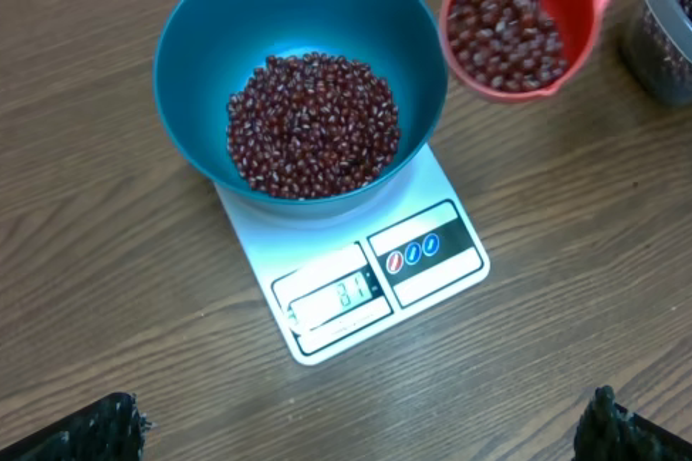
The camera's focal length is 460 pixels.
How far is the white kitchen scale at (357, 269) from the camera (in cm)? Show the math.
Physical size ≈ 15.1 cm
Opposite edges: (259, 280), (454, 191)
Apparent size = √((454 − 259)² + (280 − 191)²) = 214 px
Distance from the camera = focal length × physical size / apparent size = 460 × 15.1 / 214 = 32.5 cm
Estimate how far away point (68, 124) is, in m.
0.359
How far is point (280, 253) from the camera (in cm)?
31.7
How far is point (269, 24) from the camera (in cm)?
31.7
